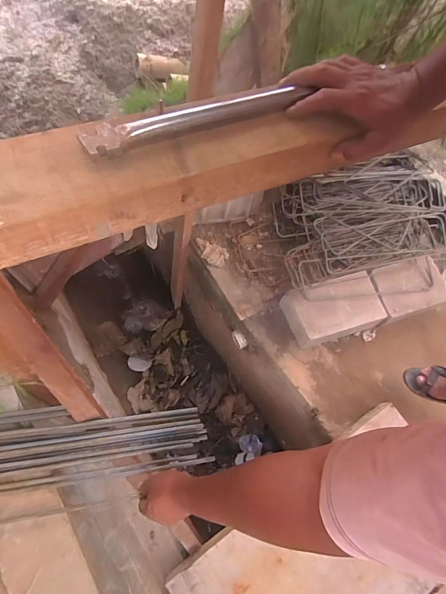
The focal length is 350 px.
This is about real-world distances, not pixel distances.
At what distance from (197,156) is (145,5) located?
1235 mm

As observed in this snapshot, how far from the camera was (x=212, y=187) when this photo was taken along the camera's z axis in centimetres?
39.2

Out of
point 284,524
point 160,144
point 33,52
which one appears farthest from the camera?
point 33,52

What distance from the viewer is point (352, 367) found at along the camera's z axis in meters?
1.259

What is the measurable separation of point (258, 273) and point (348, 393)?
54.5 centimetres

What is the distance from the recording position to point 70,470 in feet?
1.891

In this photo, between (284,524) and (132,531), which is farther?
(132,531)

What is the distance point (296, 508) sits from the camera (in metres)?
0.338

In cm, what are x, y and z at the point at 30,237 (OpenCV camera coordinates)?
(-18.4, -5.6, 33.4)

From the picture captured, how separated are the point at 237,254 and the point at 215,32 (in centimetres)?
71.1

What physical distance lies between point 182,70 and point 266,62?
0.998 ft

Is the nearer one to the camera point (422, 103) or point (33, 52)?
point (422, 103)

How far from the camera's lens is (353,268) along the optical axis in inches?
51.12

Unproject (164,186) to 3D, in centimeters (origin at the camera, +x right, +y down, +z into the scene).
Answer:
(-6.0, -11.1, 35.9)

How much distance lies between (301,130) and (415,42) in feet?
3.710

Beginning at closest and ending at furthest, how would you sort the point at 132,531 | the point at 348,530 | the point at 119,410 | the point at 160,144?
the point at 348,530 < the point at 160,144 < the point at 132,531 < the point at 119,410

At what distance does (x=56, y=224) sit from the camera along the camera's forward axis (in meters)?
0.335

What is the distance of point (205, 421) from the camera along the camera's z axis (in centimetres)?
158.1

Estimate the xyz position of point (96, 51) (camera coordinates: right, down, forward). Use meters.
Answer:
(-0.390, -0.754, 1.099)

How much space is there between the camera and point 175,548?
95.2cm

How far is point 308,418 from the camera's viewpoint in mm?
1286

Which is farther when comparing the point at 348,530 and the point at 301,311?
the point at 301,311

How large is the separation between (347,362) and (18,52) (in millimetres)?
1431
